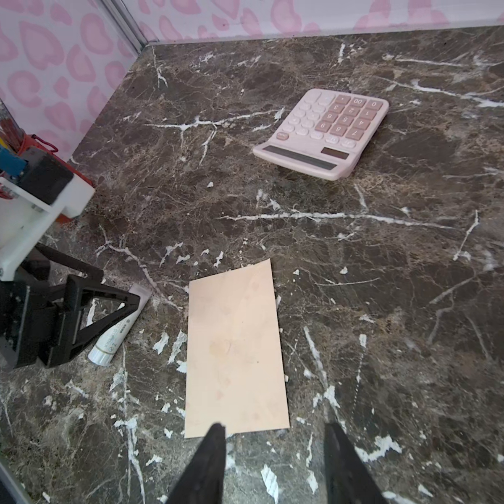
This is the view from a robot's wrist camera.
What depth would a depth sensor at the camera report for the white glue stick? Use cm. 34.8
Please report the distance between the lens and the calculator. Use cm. 34.5
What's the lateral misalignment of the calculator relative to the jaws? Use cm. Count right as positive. 6.0
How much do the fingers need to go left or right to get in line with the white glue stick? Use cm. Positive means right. -19.2
